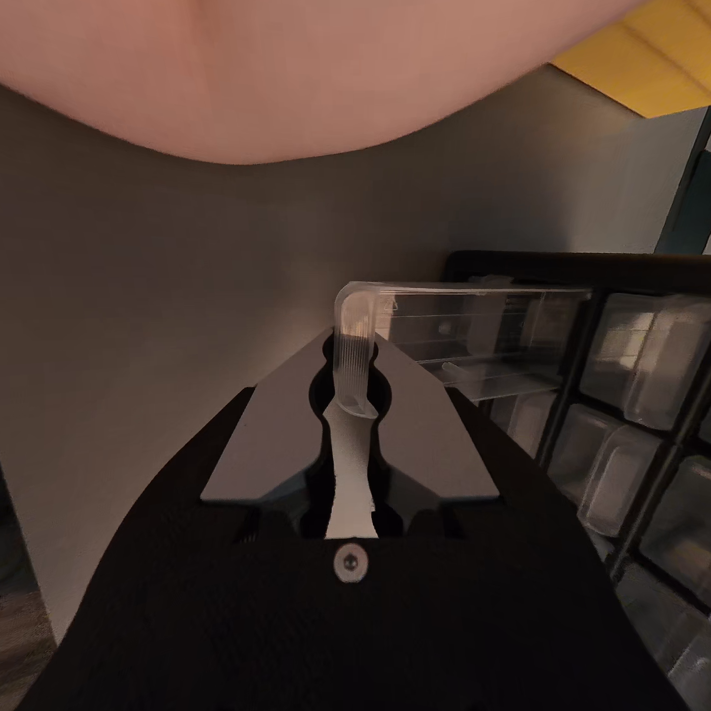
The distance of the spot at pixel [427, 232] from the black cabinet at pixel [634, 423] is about 17 cm.
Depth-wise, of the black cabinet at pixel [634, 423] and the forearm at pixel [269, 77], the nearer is the forearm.
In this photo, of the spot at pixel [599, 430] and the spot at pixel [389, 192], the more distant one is the spot at pixel [389, 192].
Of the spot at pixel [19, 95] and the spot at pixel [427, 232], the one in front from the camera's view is the spot at pixel [19, 95].
